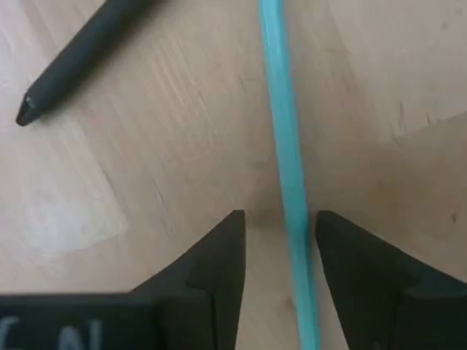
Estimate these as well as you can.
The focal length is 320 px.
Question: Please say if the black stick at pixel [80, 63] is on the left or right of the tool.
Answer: left

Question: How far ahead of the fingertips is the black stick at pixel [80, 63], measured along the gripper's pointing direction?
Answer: 6 millimetres

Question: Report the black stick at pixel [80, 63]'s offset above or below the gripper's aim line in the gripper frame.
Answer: up by 53 millimetres

